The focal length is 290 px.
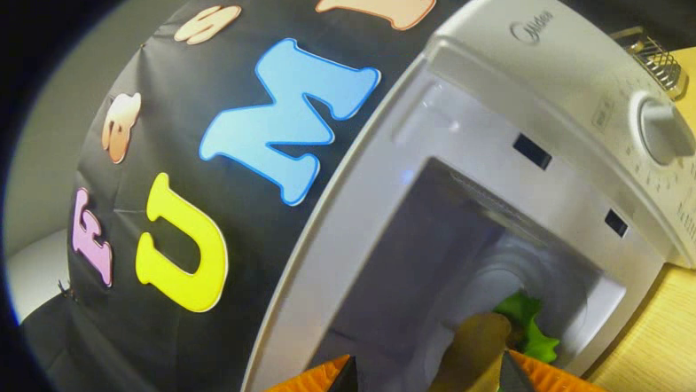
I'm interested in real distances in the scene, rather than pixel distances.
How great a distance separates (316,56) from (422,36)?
22.7cm

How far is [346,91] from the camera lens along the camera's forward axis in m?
0.552

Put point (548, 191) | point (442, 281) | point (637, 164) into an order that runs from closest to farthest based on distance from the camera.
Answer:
1. point (637, 164)
2. point (548, 191)
3. point (442, 281)

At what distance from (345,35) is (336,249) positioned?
62.6 cm

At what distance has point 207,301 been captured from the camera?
22.87 inches

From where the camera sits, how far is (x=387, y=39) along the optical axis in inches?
21.55

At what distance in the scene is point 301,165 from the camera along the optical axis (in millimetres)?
557

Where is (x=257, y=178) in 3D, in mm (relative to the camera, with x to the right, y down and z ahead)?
(-184, -45, 570)

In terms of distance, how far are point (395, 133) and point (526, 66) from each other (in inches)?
2.52

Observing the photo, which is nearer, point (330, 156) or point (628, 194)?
point (628, 194)

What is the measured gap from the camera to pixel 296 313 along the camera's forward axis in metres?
0.127

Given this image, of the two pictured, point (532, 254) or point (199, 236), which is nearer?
point (532, 254)

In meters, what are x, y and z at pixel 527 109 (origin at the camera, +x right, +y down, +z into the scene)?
(0.073, -0.047, 0.104)

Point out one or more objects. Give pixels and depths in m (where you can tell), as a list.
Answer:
- round dial [664, 130]
- sandwich [465, 389]
- round turntable [500, 278]: 0.286 m
- white microwave [562, 66]: 0.083 m

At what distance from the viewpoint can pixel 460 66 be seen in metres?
0.104

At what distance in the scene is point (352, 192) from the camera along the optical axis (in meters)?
0.125

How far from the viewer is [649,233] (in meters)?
0.106

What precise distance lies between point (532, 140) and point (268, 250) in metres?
0.528
